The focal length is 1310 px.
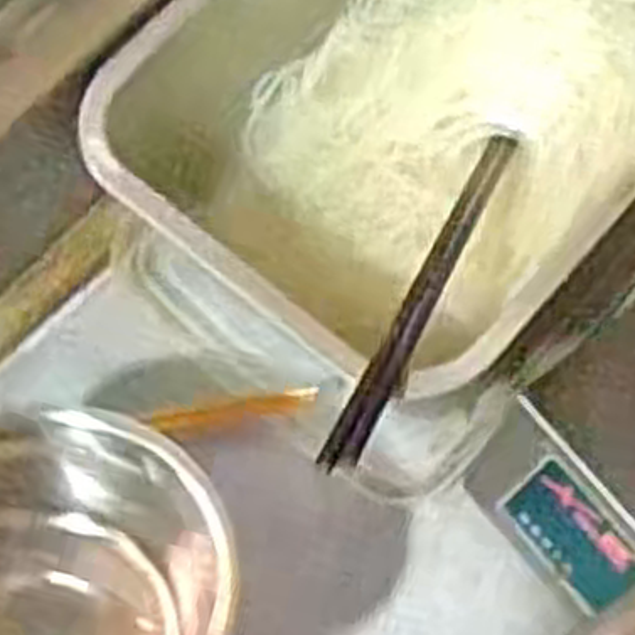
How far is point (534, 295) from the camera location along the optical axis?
0.643m

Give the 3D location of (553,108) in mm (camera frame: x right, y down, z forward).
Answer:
(141, -126, 777)

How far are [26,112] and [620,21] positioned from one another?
35.6 centimetres

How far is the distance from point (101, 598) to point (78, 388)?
17.8 centimetres

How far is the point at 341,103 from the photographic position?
795 mm

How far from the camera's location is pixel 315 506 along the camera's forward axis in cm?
74.7

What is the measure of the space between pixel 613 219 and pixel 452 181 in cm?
15.1

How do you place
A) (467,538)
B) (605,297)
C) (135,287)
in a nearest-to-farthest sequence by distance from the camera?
1. (605,297)
2. (467,538)
3. (135,287)

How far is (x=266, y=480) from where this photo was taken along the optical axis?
2.443ft

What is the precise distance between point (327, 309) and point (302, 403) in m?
0.064

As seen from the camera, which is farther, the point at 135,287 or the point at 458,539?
the point at 135,287

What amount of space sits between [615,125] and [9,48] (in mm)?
345

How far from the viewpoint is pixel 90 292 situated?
2.695 feet

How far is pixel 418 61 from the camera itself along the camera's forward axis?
79.6 centimetres

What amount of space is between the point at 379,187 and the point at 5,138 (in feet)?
0.689

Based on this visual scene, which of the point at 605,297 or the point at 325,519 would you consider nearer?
the point at 605,297

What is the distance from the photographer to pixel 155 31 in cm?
72.7

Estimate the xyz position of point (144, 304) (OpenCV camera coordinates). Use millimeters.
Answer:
(-105, -8, 825)

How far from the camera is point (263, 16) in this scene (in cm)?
78.1

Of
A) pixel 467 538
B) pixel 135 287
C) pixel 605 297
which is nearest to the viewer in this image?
pixel 605 297

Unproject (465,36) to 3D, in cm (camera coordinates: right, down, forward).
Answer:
(9.1, -17.2, 79.9)

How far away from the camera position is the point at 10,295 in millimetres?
793
